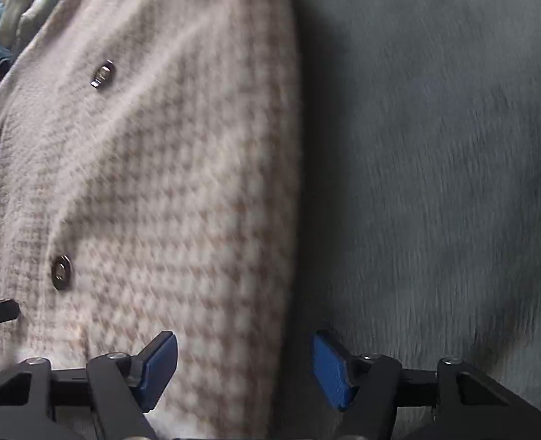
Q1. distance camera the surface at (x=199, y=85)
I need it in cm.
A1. 20.4 centimetres.

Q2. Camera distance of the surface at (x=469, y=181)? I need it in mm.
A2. 136 millimetres.

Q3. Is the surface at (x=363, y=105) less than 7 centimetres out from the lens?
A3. No.

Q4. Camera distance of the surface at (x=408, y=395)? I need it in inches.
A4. 3.3 inches.

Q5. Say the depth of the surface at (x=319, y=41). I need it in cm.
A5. 19.2 centimetres.

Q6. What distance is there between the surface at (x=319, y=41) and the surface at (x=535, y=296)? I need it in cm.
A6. 16.7 centimetres.

